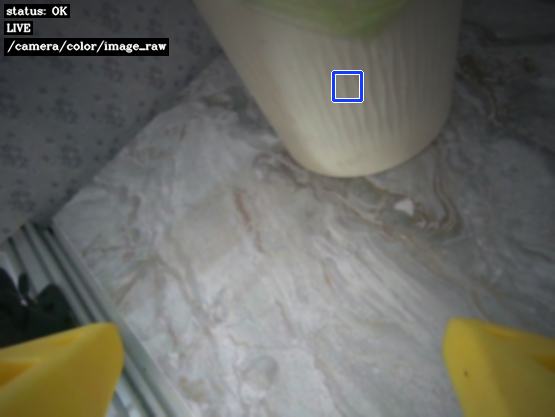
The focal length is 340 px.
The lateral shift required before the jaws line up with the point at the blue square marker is 5.7 cm to the right.
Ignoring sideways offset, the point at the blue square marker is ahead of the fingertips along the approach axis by 22.7 cm.
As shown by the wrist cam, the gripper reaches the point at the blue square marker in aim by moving up.
